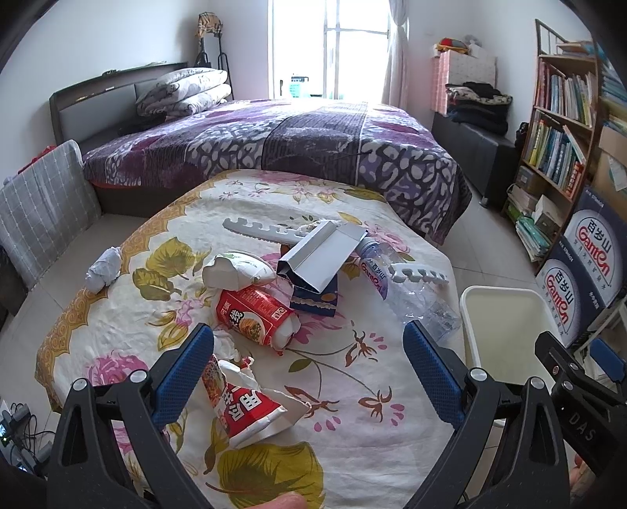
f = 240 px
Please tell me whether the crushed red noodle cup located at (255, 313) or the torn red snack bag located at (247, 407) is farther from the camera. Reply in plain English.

Looking at the crushed red noodle cup located at (255, 313) and the torn red snack bag located at (247, 407), the one further back is the crushed red noodle cup.

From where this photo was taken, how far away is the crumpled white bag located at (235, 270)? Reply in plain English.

Relative to the camera, the crumpled white bag located at (235, 270) sits at a depth of 25.1 cm.

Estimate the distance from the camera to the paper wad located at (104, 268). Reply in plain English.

The image puts the paper wad located at (104, 268) at a depth of 29.1 cm.

